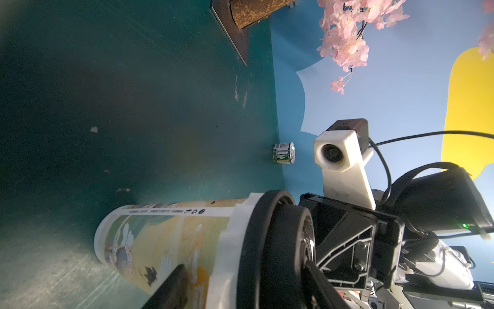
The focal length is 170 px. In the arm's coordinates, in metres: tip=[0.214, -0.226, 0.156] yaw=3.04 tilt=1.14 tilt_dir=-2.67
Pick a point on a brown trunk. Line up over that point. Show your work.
Brown trunk: at (249, 11)
Where the gripper would land: (111, 221)
Error right in the image ≈ 0.210 m
Error up in the image ≈ 0.343 m
Image right, in the arm's axes = (cos(yaw), sin(yaw)) = (cos(3.04), sin(3.04)) = (-0.995, 0.101)
Image up, in the arm's axes = (-sin(yaw), cos(yaw)) = (-0.101, -0.995)
Move = error right × image right + error up × image up = 0.210 × (-0.995, 0.101) + 0.343 × (-0.101, -0.995) = (-0.244, -0.320) m
Goal = tip + move = (0.214, -0.226) + (-0.244, -0.320) = (-0.030, -0.546) m
Length of the move = √((-0.244)² + (-0.320)²) = 0.402 m
Lined up before the move (within 0.02 m)? 0.402 ≥ 0.02, so no
